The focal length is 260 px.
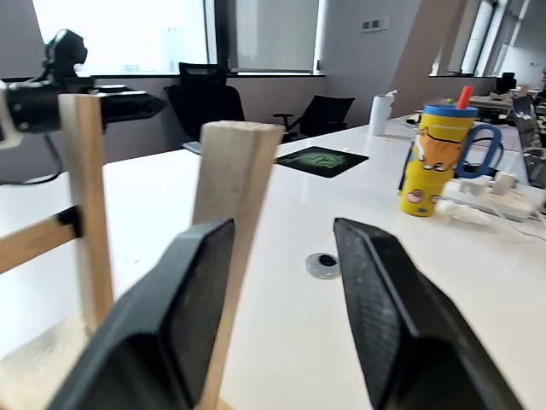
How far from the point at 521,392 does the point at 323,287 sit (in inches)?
8.24

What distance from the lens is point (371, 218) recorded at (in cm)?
51.5

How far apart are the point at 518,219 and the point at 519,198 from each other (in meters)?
0.07

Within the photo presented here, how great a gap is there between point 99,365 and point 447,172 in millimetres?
545

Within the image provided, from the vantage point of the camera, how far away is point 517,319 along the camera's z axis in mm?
303

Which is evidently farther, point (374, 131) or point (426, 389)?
point (374, 131)

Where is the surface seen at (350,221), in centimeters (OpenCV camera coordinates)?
(2.4, 0.1, 8.7)

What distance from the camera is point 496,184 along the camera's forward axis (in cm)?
53.0

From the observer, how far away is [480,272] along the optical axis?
0.38 metres

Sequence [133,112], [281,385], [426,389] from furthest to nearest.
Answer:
[133,112] → [281,385] → [426,389]

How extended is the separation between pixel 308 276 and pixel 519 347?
0.784 ft

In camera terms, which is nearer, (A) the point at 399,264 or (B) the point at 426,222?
(A) the point at 399,264

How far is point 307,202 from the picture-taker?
0.58m

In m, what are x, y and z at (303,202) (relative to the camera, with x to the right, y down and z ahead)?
(0.056, -0.032, 0.576)

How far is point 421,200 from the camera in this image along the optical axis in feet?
1.64

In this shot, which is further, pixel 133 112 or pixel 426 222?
pixel 426 222

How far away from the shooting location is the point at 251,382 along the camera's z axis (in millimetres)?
234

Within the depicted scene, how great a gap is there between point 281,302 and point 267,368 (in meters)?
0.08

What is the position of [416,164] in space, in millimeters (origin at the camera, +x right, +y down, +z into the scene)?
(257, -98, 482)

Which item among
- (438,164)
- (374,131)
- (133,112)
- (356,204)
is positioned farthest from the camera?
(374,131)

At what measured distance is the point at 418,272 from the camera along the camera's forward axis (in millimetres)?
64

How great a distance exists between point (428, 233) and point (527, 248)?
15.2 cm

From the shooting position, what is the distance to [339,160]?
857mm
